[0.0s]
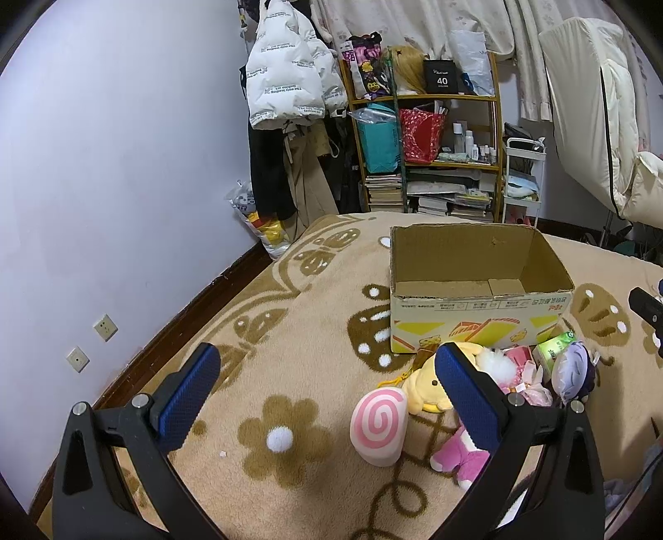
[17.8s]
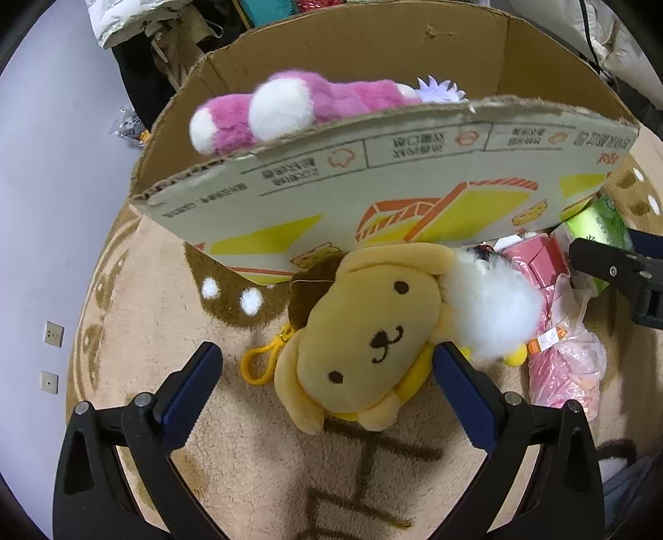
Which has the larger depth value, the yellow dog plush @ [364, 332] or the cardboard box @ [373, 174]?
the yellow dog plush
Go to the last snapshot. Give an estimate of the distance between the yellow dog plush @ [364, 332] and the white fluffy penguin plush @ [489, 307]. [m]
0.054 m
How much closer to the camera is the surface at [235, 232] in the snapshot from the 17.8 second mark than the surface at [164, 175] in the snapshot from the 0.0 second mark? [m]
0.788 m
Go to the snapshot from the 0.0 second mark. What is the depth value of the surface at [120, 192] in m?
0.731 m
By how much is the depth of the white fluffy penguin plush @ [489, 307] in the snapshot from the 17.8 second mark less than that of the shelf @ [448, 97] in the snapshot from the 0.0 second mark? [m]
0.719 m
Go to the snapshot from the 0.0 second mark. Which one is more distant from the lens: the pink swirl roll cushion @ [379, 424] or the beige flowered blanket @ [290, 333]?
the beige flowered blanket
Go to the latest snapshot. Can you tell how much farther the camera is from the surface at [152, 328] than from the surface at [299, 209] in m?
0.087 m
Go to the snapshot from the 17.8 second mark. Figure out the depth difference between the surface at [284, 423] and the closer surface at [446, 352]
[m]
0.038 m
